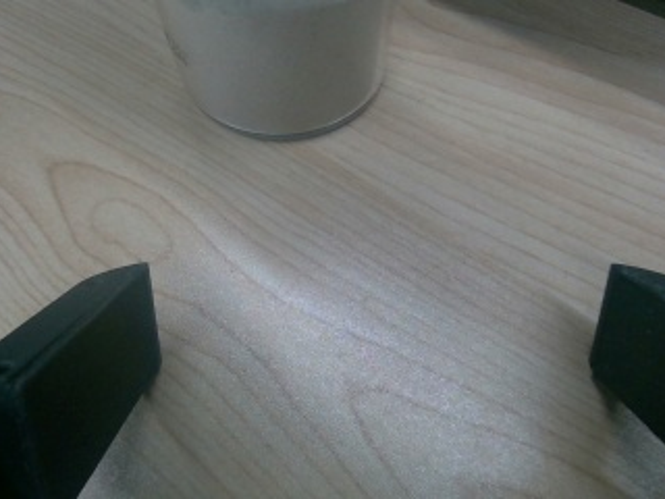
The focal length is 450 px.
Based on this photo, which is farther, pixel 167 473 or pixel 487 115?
pixel 487 115

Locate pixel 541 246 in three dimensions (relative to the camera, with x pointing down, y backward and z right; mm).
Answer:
(-1, -91, 42)

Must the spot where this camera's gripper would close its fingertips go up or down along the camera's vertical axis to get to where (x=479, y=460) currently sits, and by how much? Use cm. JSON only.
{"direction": "down", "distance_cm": 2.8}

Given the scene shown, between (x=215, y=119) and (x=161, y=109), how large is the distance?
1.5cm

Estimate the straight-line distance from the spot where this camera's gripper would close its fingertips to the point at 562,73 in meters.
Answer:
0.072

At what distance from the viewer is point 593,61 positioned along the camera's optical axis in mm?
118

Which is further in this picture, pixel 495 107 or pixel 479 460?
pixel 495 107

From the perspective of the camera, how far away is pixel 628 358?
0.216ft

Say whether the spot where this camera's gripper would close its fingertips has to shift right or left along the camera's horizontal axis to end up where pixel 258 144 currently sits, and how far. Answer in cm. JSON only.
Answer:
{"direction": "left", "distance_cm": 2.6}

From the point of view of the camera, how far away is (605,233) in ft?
0.304

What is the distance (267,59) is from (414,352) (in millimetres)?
62

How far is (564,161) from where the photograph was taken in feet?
0.335

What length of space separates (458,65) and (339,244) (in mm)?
62

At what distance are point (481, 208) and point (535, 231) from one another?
0.039 ft

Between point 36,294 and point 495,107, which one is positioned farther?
point 495,107

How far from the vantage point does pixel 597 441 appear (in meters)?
0.074

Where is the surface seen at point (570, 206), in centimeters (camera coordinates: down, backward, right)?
(-0.9, -9.6, 5.1)

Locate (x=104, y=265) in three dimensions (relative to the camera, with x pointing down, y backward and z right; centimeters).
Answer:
(0.3, -9.1, -4.6)

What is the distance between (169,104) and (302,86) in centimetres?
3.9

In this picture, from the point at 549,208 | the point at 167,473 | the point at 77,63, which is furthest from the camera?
the point at 77,63

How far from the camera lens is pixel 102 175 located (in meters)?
0.102

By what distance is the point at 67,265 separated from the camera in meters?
0.091

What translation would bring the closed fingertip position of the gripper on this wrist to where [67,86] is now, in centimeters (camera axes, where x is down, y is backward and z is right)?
(-4.9, -0.4, -7.7)

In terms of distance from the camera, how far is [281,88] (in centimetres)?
9.3

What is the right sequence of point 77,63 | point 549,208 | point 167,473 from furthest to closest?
1. point 77,63
2. point 549,208
3. point 167,473

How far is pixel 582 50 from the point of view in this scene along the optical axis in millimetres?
120

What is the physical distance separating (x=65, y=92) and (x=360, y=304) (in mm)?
94
